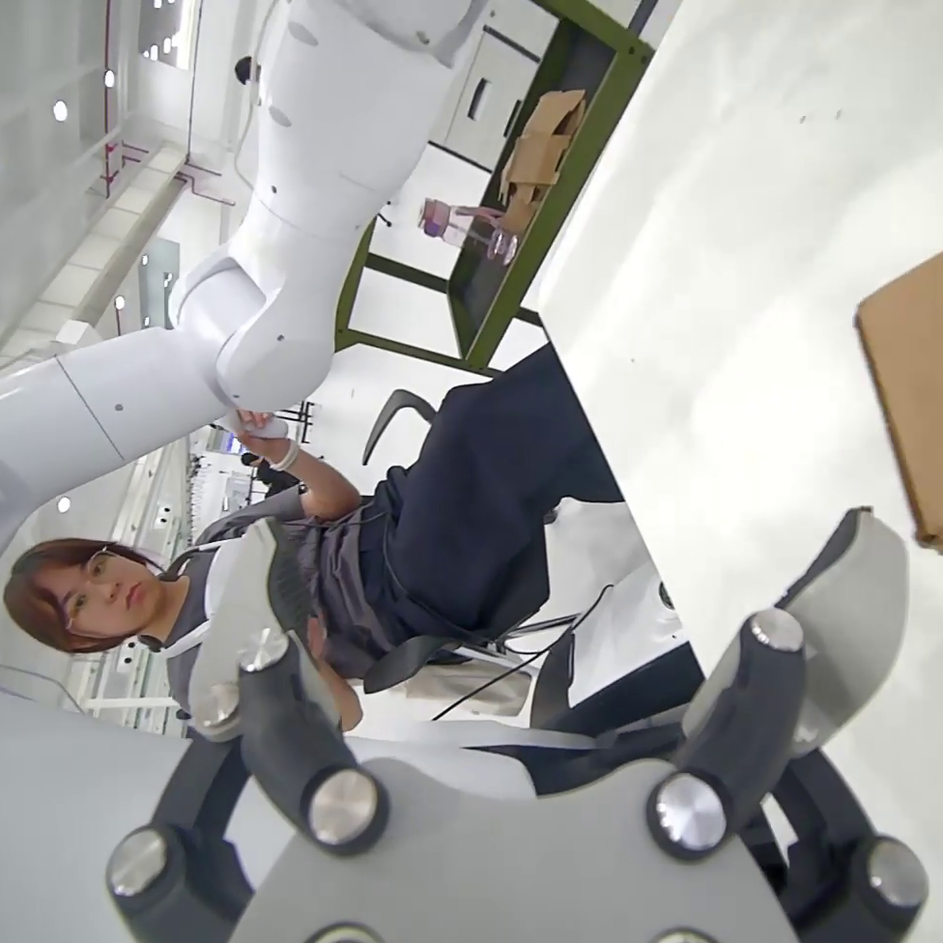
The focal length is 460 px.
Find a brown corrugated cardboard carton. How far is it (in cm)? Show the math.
Location: (531, 168)
Endpoints: (505, 227), (568, 91)
Size in pixels = sqrt((568 - 505)^2 + (227 - 91)^2) = 150 px
Physical size: about 26.0 cm
Depth = focal length * physical size / size in pixels = 460 * 26.0 / 150 = 79.7 cm
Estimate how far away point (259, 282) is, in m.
0.35
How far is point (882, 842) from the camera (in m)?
0.06
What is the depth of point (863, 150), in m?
0.22
